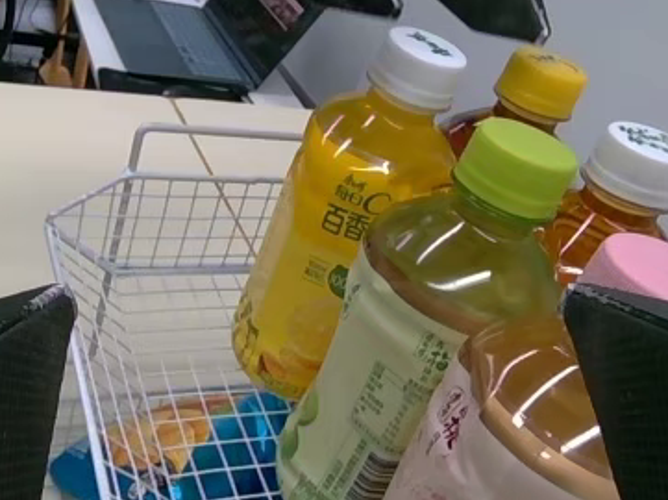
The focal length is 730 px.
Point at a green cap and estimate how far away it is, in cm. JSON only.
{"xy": [513, 167], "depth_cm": 19.1}
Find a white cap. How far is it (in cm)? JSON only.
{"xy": [641, 163], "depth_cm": 21.7}
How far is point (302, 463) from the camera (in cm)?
25.7
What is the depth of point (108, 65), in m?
1.029
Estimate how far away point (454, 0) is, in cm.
28.6
